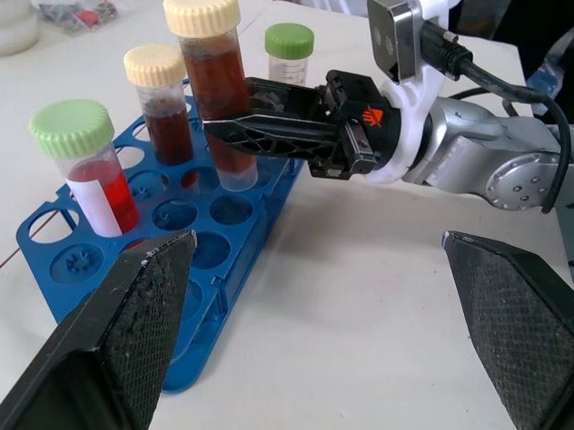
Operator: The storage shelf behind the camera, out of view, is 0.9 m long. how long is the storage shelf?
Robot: 0.9 m
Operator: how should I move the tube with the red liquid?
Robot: Keep it upright and grip gently.
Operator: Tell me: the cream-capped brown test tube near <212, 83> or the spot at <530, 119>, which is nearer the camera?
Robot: cream-capped brown test tube near <212, 83>
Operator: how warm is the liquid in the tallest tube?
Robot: I can't tell its temperature from a photo.
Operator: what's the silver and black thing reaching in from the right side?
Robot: It's another robot arm with a black gripper on its end.
